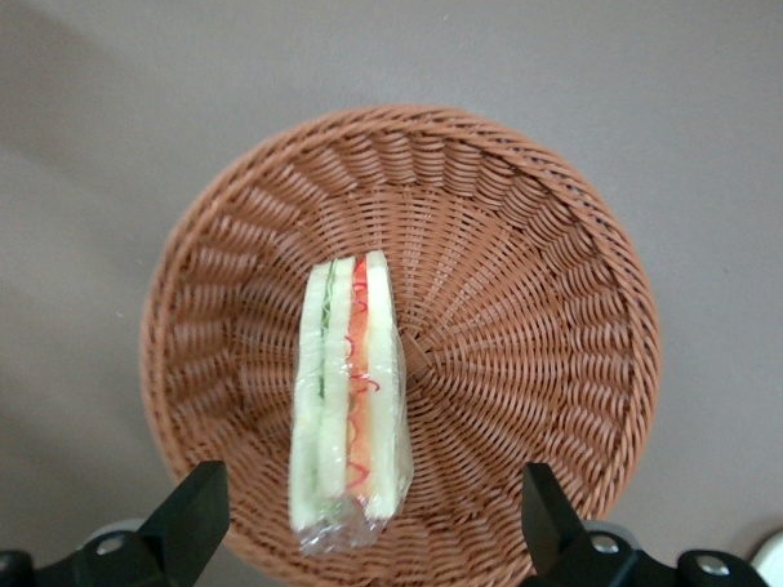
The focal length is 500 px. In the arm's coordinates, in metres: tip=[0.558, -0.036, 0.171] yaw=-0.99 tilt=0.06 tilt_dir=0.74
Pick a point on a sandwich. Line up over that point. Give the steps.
Sandwich: at (347, 394)
Where the gripper would land: (391, 401)
Gap right in the picture ~ -0.021 m
Gap up in the picture ~ 0.004 m
Picture right, in the arm's axes = (cos(yaw), sin(yaw)) = (cos(-0.99), sin(-0.99)) = (0.549, -0.836)
Picture up, in the arm's axes = (-sin(yaw), cos(yaw)) = (0.836, 0.549)
Move = gap right * picture right + gap up * picture up = -0.021 * (0.549, -0.836) + 0.004 * (0.836, 0.549) = (-0.008, 0.020) m
Target = tip + move = (0.558, -0.036) + (-0.008, 0.020) = (0.550, -0.016) m
Distance to move = sqrt((-0.008)**2 + 0.020**2) = 0.022 m
Lined up to begin with (within 0.02 m)? 0.022 >= 0.02, so no
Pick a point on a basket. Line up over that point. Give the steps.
Basket: at (606, 305)
Where the gripper would land: (391, 401)
Gap right in the picture ~ 0.123 m
Gap up in the picture ~ 0.039 m
Picture right, in the arm's axes = (cos(yaw), sin(yaw)) = (cos(-0.99), sin(-0.99)) = (0.549, -0.836)
Picture up, in the arm's axes = (-sin(yaw), cos(yaw)) = (0.836, 0.549)
Move = gap right * picture right + gap up * picture up = 0.123 * (0.549, -0.836) + 0.039 * (0.836, 0.549) = (0.100, -0.081) m
Target = tip + move = (0.558, -0.036) + (0.100, -0.081) = (0.658, -0.117) m
Distance to move = sqrt(0.100**2 + (-0.081)**2) = 0.129 m
Lined up to begin with (within 0.02 m)? 0.129 >= 0.02, so no
